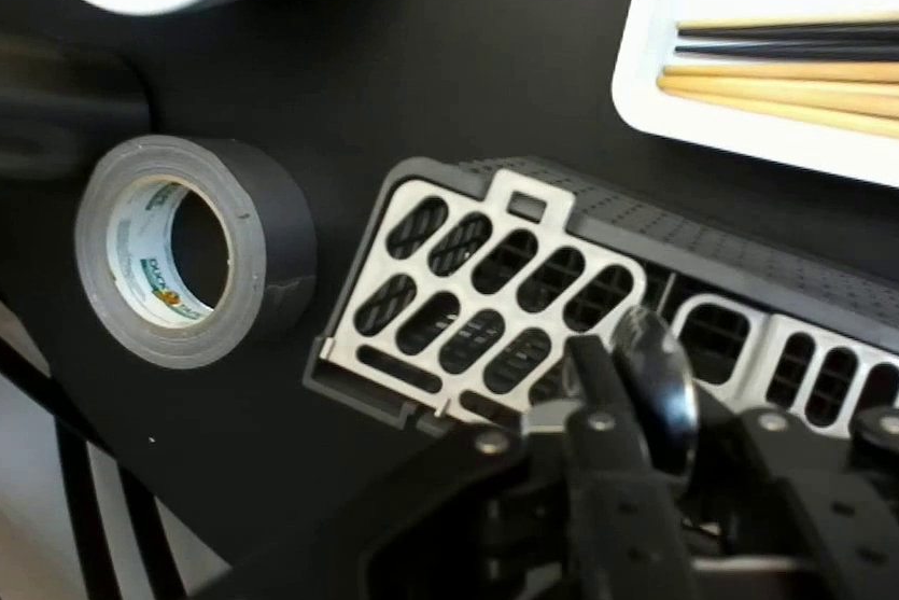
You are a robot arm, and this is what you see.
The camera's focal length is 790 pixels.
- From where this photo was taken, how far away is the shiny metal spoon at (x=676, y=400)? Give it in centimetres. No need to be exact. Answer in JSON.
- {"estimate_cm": 14}
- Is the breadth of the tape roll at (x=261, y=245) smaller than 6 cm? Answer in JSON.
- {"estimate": false}
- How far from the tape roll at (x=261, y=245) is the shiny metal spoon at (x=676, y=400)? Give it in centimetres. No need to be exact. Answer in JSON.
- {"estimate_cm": 29}
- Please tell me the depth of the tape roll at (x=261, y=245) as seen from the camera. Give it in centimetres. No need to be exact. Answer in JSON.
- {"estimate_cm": 38}
